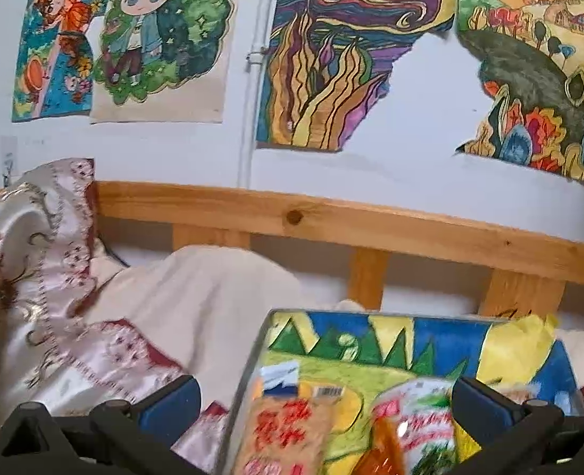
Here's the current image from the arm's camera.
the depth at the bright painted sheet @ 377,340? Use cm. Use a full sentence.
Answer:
The range from the camera to the bright painted sheet @ 377,340 is 44.7cm.
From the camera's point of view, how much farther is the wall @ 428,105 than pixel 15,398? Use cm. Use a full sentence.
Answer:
The depth offset of the wall @ 428,105 relative to pixel 15,398 is 20.6cm.
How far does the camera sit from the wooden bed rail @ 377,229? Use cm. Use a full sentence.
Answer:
The z-distance from the camera to the wooden bed rail @ 377,229 is 49.7cm.
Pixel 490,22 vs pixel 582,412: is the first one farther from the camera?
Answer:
yep
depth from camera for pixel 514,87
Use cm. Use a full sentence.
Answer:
The z-distance from the camera to pixel 514,87 is 47.5cm.
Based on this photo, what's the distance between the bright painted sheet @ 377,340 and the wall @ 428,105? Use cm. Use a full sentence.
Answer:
The actual distance between the bright painted sheet @ 377,340 and the wall @ 428,105 is close to 33.0cm.
